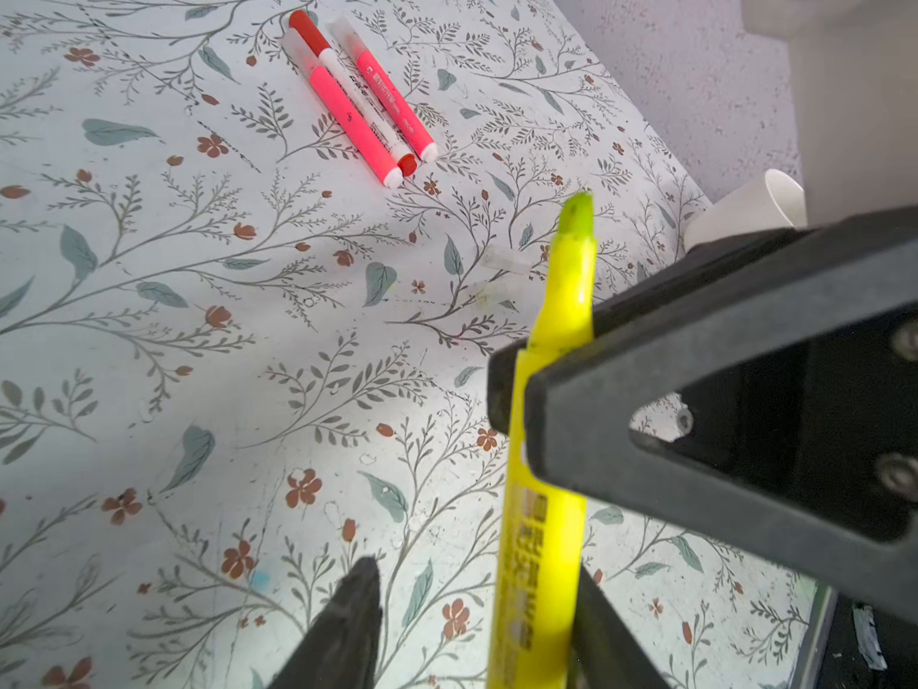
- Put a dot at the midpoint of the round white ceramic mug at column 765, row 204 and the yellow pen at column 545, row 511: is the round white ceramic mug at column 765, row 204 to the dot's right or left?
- right
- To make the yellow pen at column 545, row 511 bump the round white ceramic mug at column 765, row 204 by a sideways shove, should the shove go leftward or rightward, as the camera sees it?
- rightward
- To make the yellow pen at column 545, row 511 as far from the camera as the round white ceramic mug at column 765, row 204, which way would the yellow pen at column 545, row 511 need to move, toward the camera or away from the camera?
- away from the camera
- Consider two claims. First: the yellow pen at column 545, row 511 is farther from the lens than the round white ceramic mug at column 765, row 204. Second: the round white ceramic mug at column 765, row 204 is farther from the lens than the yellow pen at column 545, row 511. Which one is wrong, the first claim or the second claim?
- the first claim
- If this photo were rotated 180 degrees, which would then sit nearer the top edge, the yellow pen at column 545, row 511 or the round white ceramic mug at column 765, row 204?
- the yellow pen
